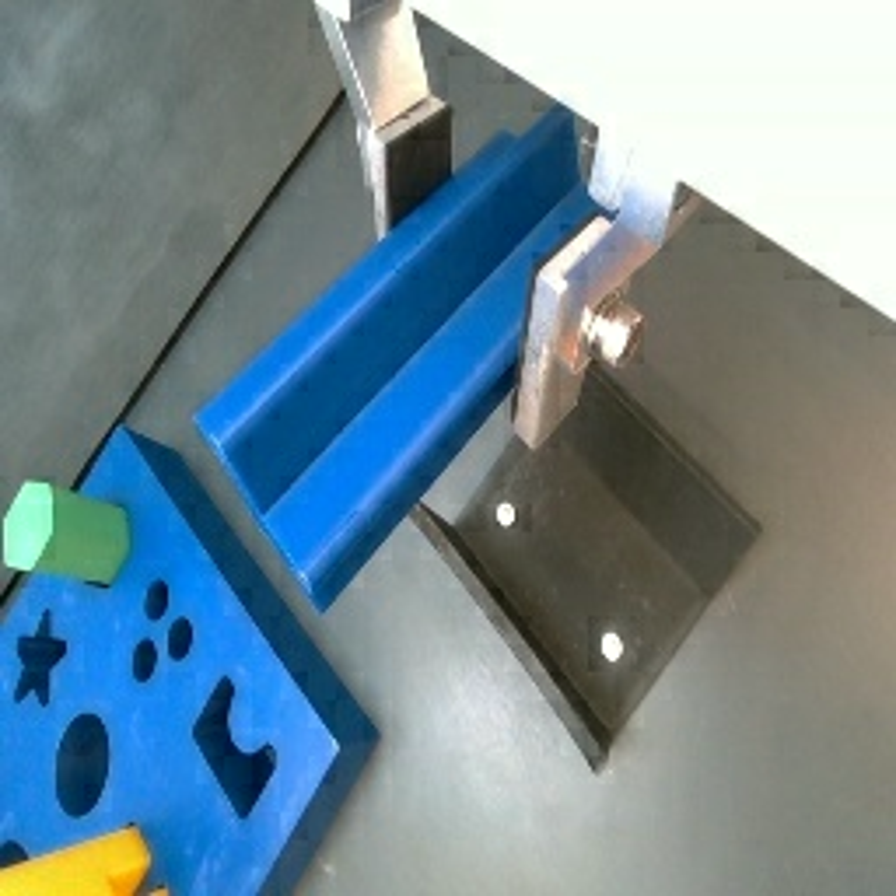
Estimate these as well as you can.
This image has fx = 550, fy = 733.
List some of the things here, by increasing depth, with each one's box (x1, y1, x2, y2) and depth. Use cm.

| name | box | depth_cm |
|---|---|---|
| black metal bracket | [413, 371, 760, 770] | 29.0 |
| green hexagonal peg | [4, 483, 130, 584] | 29.7 |
| blue shape sorting board | [0, 430, 374, 896] | 30.6 |

